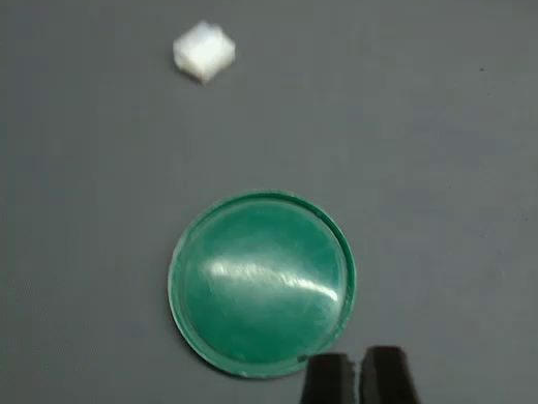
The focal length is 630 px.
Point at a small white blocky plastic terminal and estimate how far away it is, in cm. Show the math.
Position in the image: (204, 51)
Opposite edges: (180, 69), (224, 34)
Apparent span = sqrt((224 - 180)**2 + (69 - 34)**2) = 56 px
True span ~ 3.3 cm
Distance from the camera = focal length * true span / apparent span = 630 * 3.3 / 56 = 37.1 cm
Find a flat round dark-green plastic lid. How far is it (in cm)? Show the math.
Position in the image: (262, 282)
Opposite edges: (188, 344), (334, 223)
Apparent span = sqrt((334 - 188)**2 + (344 - 223)**2) = 190 px
True span ~ 8.9 cm
Distance from the camera = focal length * true span / apparent span = 630 * 8.9 / 190 = 29.5 cm
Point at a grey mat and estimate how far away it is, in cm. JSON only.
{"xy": [485, 176], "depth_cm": 34.6}
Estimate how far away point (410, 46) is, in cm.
37.9
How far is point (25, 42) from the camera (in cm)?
34.8
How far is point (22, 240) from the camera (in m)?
0.301
